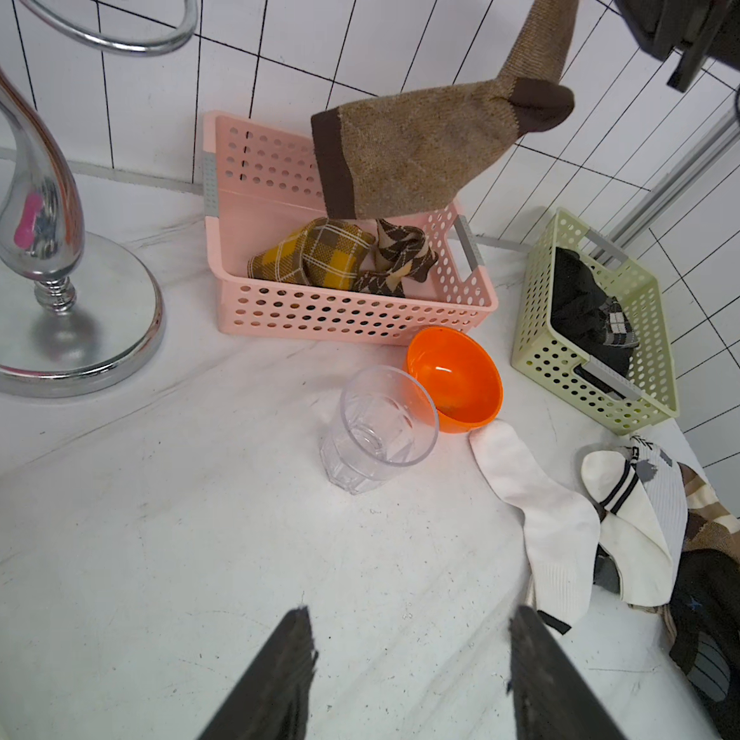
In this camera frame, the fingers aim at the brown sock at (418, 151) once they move up.
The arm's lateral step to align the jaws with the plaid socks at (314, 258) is 0.08 m to the left.
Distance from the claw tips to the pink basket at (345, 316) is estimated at 0.35 m.
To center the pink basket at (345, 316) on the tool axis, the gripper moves 0.05 m to the left and 0.05 m down.
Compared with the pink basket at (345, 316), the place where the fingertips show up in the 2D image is lower.
